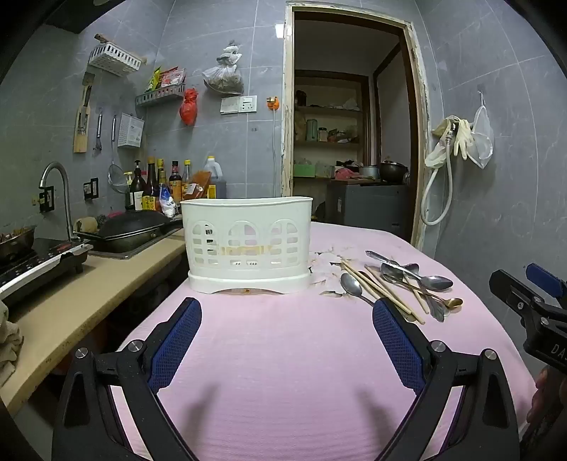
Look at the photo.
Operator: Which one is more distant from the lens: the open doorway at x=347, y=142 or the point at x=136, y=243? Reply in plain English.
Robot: The open doorway at x=347, y=142 is the farther one.
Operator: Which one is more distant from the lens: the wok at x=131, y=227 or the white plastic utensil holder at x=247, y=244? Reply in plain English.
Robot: The wok is the farther one.
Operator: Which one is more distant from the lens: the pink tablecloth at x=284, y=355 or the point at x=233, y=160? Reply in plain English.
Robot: The point at x=233, y=160 is the farther one.
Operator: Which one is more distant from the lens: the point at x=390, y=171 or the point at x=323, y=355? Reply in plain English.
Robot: The point at x=390, y=171 is the farther one.
